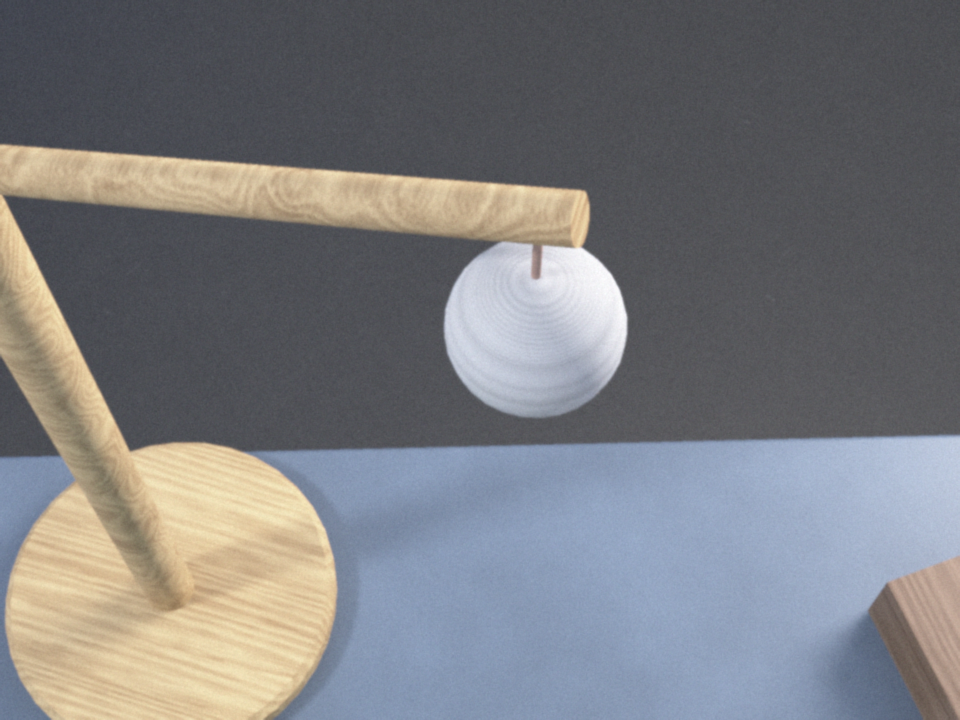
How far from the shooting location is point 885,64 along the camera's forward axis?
176.2cm

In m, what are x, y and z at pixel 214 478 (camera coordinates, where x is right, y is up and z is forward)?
(-0.111, -0.049, 0.615)

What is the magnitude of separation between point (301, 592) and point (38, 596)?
4.14 inches

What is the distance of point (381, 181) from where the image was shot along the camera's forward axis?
295 millimetres

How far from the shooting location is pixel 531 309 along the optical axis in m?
0.304

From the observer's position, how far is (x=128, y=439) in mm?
1527

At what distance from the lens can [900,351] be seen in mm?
1576

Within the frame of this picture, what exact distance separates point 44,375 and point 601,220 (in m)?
1.281

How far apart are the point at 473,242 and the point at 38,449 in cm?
51.5

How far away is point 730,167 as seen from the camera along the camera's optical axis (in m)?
1.691

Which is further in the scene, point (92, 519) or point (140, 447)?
point (140, 447)

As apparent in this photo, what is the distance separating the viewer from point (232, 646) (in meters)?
0.581

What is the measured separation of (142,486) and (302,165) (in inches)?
48.13

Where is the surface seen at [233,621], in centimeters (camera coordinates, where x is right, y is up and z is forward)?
(-9.8, -10.4, 58.6)

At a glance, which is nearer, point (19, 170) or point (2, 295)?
point (19, 170)

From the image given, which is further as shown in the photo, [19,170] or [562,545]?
[562,545]

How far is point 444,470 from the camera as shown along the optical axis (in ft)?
2.074

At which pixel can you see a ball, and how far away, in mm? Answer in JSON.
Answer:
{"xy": [535, 329], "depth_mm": 304}
